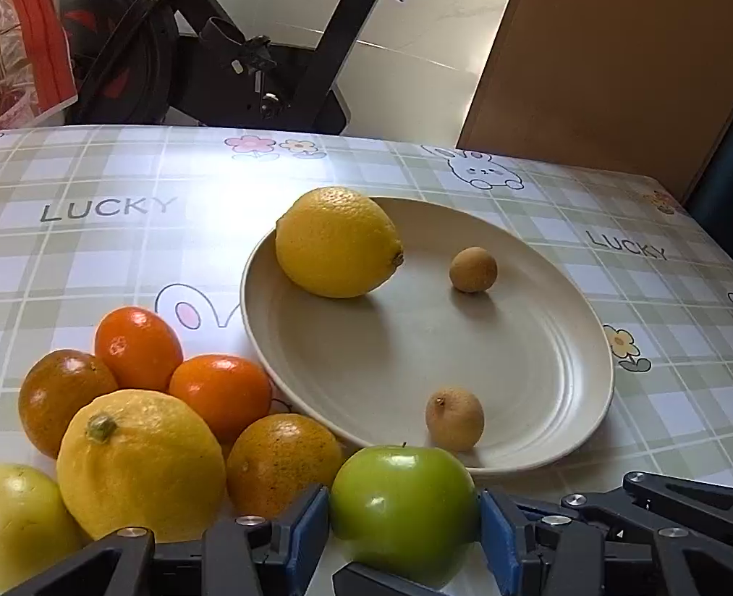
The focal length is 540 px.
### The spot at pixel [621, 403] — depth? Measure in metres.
Maybe 0.277 metres.

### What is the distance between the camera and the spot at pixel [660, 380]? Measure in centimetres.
Approximately 30.1 centimetres.

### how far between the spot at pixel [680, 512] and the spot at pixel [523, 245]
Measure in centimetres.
Around 21.2 centimetres.

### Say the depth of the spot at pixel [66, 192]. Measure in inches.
About 12.7 inches from the camera.

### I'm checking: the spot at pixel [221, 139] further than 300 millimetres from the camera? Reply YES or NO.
YES

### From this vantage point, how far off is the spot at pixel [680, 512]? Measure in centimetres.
The spot at pixel [680, 512] sits about 13.6 centimetres away.

